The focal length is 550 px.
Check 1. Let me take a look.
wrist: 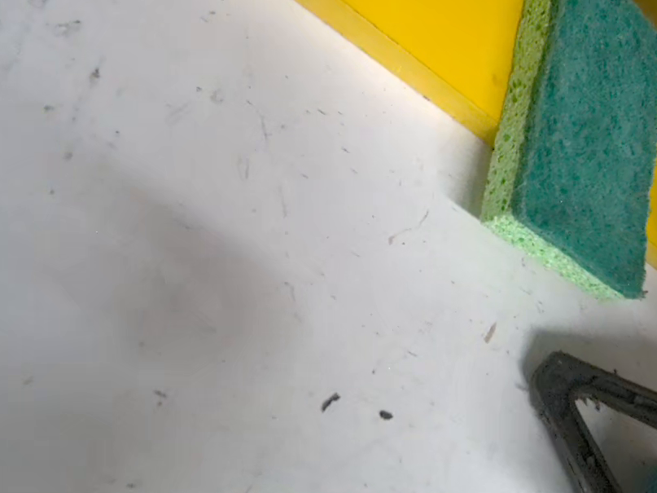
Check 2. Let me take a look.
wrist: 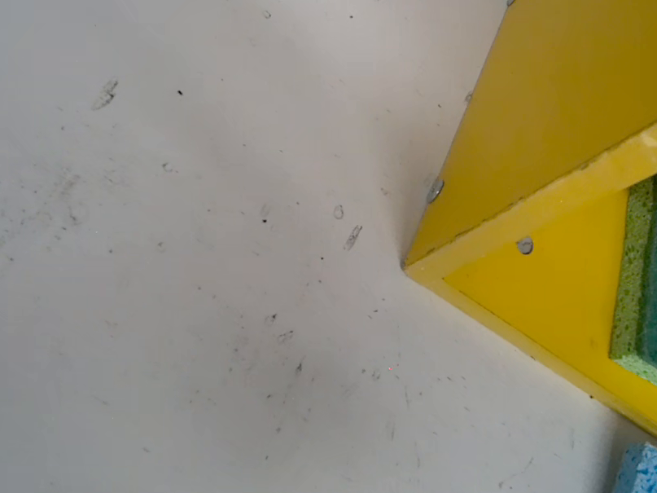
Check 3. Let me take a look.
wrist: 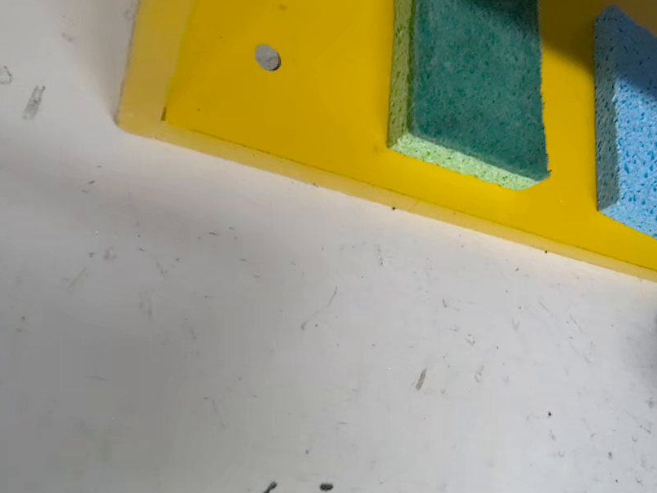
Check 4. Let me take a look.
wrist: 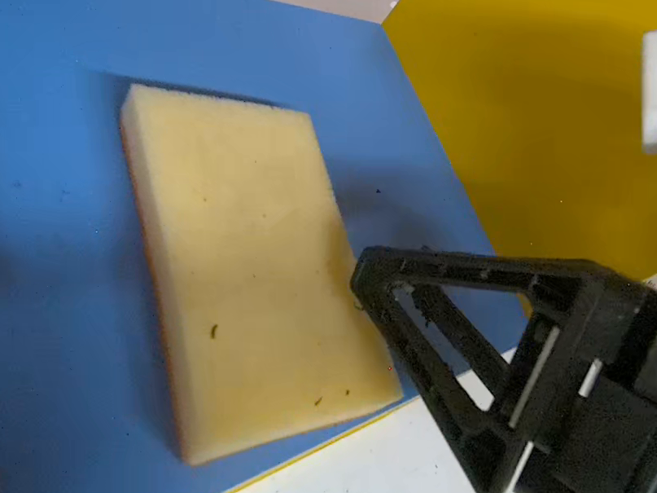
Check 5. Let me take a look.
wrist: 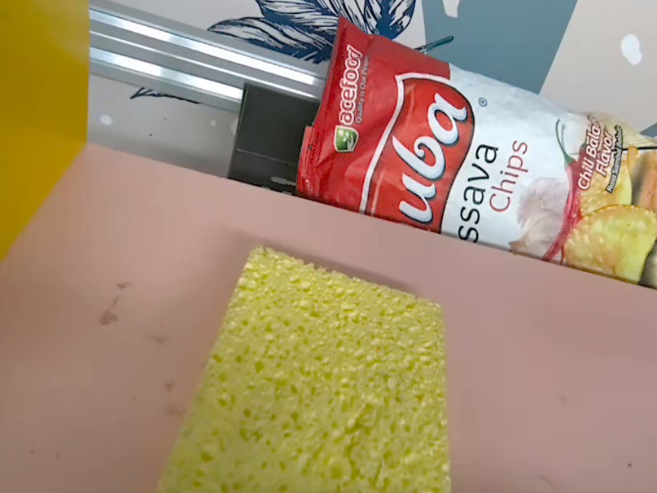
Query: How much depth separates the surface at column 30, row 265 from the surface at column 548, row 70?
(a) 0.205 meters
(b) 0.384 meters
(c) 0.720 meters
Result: (a) 0.205 meters
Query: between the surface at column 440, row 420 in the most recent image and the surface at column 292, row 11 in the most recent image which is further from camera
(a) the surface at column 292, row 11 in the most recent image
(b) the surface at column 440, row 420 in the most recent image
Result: (a) the surface at column 292, row 11 in the most recent image
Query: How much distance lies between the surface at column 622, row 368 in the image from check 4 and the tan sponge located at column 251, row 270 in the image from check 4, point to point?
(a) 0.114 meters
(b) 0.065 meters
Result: (a) 0.114 meters
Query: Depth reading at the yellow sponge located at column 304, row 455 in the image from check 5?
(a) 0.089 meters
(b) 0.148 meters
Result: (b) 0.148 meters
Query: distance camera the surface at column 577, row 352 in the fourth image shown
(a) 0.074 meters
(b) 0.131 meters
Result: (b) 0.131 meters
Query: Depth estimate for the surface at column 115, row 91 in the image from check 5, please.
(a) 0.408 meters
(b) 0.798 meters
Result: (a) 0.408 meters
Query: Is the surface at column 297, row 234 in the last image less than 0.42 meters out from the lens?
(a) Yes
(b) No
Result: (a) Yes
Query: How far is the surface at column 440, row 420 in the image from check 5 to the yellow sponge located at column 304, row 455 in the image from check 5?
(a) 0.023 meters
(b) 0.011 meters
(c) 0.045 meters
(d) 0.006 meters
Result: (c) 0.045 meters
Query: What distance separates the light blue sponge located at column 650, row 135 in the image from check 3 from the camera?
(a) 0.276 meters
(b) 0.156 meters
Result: (a) 0.276 meters
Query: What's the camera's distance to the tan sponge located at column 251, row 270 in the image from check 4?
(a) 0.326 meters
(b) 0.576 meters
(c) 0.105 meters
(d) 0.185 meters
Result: (d) 0.185 meters
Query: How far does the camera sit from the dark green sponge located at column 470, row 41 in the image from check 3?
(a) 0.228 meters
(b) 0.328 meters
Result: (a) 0.228 meters
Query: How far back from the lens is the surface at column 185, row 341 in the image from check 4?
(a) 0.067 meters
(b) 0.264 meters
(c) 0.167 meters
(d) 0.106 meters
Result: (c) 0.167 meters
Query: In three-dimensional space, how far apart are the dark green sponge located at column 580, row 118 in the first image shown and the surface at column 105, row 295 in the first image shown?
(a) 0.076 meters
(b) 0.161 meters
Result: (b) 0.161 meters
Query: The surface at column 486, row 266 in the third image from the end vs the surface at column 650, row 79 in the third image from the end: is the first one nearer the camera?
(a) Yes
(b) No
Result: (a) Yes
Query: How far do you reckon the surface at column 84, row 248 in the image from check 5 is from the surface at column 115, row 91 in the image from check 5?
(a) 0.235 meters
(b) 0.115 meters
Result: (a) 0.235 meters
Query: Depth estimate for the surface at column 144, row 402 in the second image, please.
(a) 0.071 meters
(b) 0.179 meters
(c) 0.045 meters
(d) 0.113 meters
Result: (b) 0.179 meters
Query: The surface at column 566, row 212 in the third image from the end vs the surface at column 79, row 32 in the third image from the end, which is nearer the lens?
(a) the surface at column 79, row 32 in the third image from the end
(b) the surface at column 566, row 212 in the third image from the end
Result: (a) the surface at column 79, row 32 in the third image from the end
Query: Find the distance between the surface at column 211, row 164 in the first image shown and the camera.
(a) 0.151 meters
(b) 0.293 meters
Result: (a) 0.151 meters
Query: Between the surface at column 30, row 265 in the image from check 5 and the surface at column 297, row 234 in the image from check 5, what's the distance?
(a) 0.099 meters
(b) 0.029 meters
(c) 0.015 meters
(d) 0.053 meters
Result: (a) 0.099 meters
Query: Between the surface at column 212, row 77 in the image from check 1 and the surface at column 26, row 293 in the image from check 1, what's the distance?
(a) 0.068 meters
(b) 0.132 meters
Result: (a) 0.068 meters
